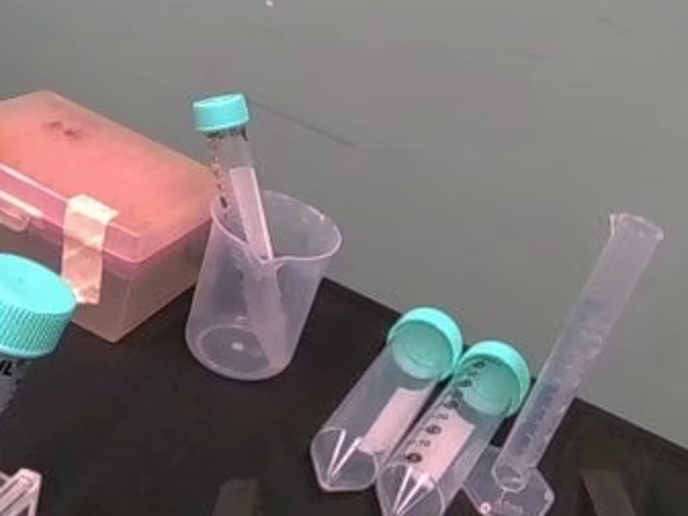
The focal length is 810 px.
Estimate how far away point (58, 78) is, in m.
0.791
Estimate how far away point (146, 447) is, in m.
0.303
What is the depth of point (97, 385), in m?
0.323
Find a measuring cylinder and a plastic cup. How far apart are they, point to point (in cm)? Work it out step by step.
Measuring cylinder: pixel (582, 347), depth ≈ 30.7 cm
Plastic cup: pixel (259, 306), depth ≈ 33.7 cm
Offset across the image ≈ 12.8 cm
Depth offset = 33.7 - 30.7 = 3.0 cm
Total distance = √(offset across the image² + depth offset²) = √(12.8² + 3.0²) = 13.1 cm
